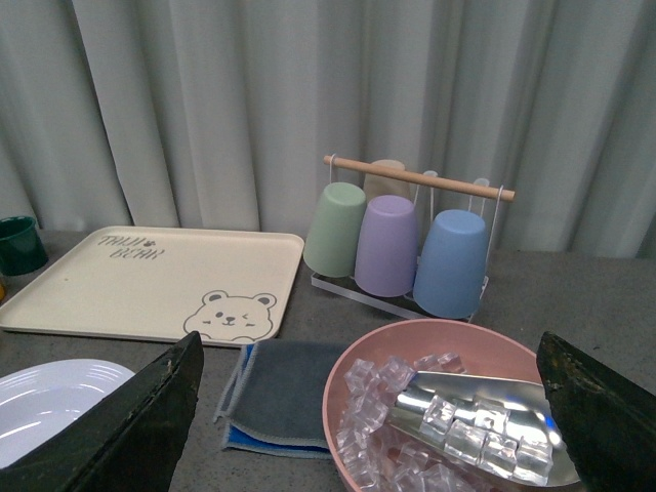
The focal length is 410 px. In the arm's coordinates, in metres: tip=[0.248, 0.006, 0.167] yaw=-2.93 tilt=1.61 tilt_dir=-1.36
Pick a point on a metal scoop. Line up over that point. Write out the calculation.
Metal scoop: at (529, 419)
Going straight down, the gripper lands: below the image
Offset right in the image ≈ 0.134 m
Offset up in the image ≈ 0.128 m
Image right, in the arm's axes = (cos(yaw), sin(yaw)) = (cos(-2.93), sin(-2.93)) = (-0.978, -0.210)
Image up, in the arm's axes = (-sin(yaw), cos(yaw)) = (0.210, -0.978)
Move = offset right × image right + offset up × image up = 0.134 × (-0.978, -0.210) + 0.128 × (0.210, -0.978) = (-0.104, -0.153) m
Target = tip + move = (0.248, 0.006) + (-0.104, -0.153) = (0.144, -0.147) m
Length of the move = √((-0.104)² + (-0.153)²) = 0.185 m
Lined up before the move (within 0.02 m)? 0.185 ≥ 0.02, so no
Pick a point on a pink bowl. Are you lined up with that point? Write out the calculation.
Pink bowl: at (488, 354)
Going straight down, the gripper lands: below the image
Offset right in the image ≈ 0.136 m
Offset up in the image ≈ 0.214 m
Image right, in the arm's axes = (cos(yaw), sin(yaw)) = (cos(-2.93), sin(-2.93)) = (-0.978, -0.210)
Image up, in the arm's axes = (-sin(yaw), cos(yaw)) = (0.210, -0.978)
Move = offset right × image right + offset up × image up = 0.136 × (-0.978, -0.210) + 0.214 × (0.210, -0.978) = (-0.088, -0.238) m
Target = tip + move = (0.248, 0.006) + (-0.088, -0.238) = (0.160, -0.232) m
Length of the move = √((-0.088)² + (-0.238)²) = 0.254 m
Lined up (within 0.02 m)? 0.254 ≥ 0.02, so no
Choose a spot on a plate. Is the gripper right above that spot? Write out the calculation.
Plate: at (44, 397)
Going straight down, the gripper lands: below the image
Offset right in the image ≈ -0.304 m
Offset up in the image ≈ 0.216 m
Image right, in the arm's axes = (cos(yaw), sin(yaw)) = (cos(-2.93), sin(-2.93)) = (-0.978, -0.210)
Image up, in the arm's axes = (-sin(yaw), cos(yaw)) = (0.210, -0.978)
Move = offset right × image right + offset up × image up = -0.304 × (-0.978, -0.210) + 0.216 × (0.210, -0.978) = (0.343, -0.147) m
Target = tip + move = (0.248, 0.006) + (0.343, -0.147) = (0.591, -0.141) m
Length of the move = √(0.343² + (-0.147)²) = 0.373 m
Lined up (within 0.02 m)? 0.373 ≥ 0.02, so no
